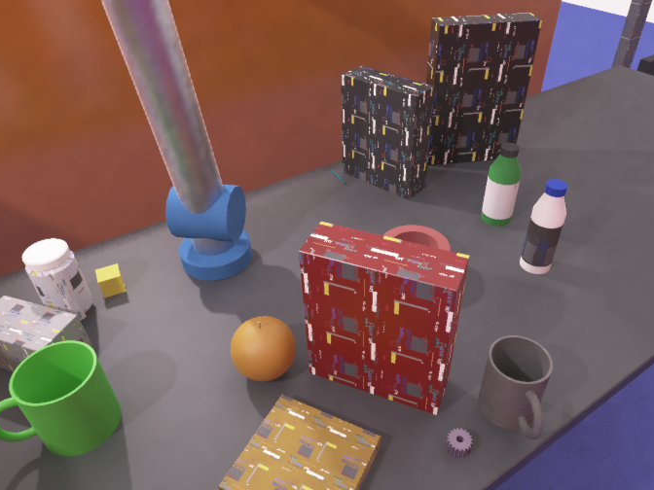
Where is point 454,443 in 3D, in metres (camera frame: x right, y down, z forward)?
(0.145, 0.225, 0.581)

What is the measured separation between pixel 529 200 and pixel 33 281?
2.779ft

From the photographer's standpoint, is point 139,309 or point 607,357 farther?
point 139,309

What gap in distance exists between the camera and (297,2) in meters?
1.177

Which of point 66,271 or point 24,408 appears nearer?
point 24,408

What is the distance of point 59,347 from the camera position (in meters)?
0.620

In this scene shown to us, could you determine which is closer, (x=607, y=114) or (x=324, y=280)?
(x=324, y=280)

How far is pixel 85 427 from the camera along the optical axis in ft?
1.946

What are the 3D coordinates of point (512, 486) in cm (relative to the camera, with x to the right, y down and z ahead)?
(47.3, 61.6, 130.3)

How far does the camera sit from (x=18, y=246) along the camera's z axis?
1128 mm

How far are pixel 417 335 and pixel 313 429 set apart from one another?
6.50 inches

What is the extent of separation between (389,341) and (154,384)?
321 mm

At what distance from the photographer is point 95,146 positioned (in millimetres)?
1105

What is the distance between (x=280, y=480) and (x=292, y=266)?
14.78 inches

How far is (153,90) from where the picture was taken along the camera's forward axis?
0.626 m

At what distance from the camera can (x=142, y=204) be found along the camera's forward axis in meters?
1.230

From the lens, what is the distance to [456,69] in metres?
0.983
